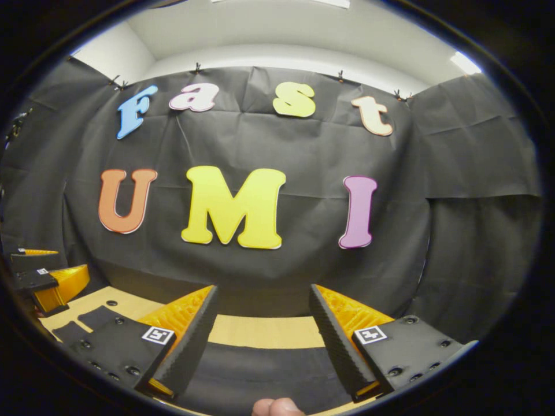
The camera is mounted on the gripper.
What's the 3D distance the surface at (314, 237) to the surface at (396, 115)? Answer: 1094 millimeters.
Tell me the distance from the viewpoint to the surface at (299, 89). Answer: 900 millimeters.
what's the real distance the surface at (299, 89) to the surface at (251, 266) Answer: 1108 millimeters.
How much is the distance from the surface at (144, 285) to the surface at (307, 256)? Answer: 707 millimeters.
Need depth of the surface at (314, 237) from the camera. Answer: 710 millimeters.
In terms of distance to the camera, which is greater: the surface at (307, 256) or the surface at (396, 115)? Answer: The surface at (396, 115).
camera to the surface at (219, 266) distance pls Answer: 646 millimeters.
